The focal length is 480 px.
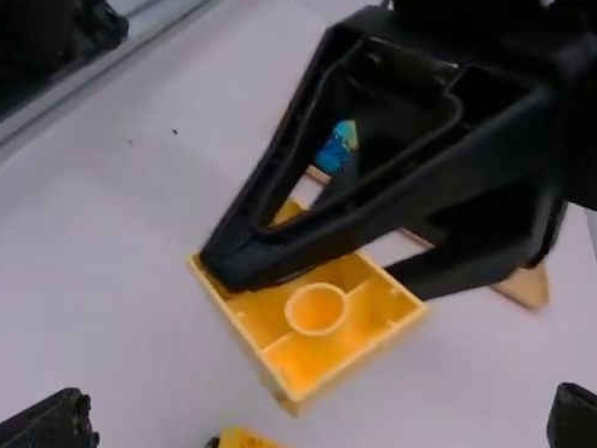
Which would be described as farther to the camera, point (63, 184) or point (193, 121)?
point (193, 121)

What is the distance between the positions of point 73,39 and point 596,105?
39.2 cm

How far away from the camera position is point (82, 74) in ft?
1.332

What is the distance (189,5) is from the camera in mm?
555

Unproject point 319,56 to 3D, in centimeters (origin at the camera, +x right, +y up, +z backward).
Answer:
(0.6, 4.4, -12.7)

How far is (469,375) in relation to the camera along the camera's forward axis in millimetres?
434

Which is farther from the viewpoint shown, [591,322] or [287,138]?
[591,322]

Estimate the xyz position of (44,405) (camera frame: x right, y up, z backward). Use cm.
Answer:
(-4.5, -3.2, -8.4)

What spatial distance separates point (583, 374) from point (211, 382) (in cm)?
42.9

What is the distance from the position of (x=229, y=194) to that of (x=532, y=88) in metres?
0.362

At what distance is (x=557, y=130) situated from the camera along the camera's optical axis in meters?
0.103

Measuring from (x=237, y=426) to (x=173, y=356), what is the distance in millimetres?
64

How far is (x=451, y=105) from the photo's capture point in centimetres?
10.4

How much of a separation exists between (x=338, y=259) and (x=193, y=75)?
18.47 inches

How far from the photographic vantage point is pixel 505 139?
0.098 metres

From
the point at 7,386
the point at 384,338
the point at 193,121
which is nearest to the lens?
the point at 384,338

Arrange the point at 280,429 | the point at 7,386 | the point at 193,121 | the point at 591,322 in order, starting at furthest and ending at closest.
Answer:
1. the point at 591,322
2. the point at 193,121
3. the point at 280,429
4. the point at 7,386

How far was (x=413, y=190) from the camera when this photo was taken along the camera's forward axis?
9.8 centimetres

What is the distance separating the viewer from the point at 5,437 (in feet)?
0.237

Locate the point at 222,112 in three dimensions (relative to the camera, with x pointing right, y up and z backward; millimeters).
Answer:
(-80, 118, -508)

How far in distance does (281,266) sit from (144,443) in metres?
0.239

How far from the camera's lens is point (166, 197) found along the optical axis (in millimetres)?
406
